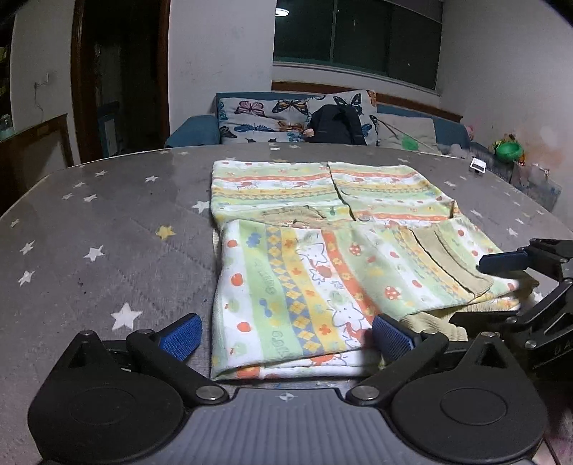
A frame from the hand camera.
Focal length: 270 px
Q: which is deeper point (457, 85) or point (274, 156)
A: Between point (457, 85) and point (274, 156), the greater distance from the camera belongs to point (457, 85).
Q: What's nearer the camera in this picture, point (202, 104) or point (367, 326)?
A: From the camera's viewpoint, the closer of point (202, 104) and point (367, 326) is point (367, 326).
Q: Point (141, 263) closer than point (431, 298)? Reply YES or NO.
A: NO
Q: i need the depth for point (259, 31)
Use centimeters.
A: The distance between the lens and point (259, 31) is 139.7 centimetres.
Q: Length of the straight line joining point (259, 31) and point (457, 85) (centimeters)?
A: Taking depth into account, point (259, 31) and point (457, 85) are 214.7 centimetres apart.
Q: What is the distance between point (141, 263) and point (202, 104), measured point to point (centimeters)?
A: A straight line from point (141, 263) to point (202, 104) would be 187.1 centimetres long.
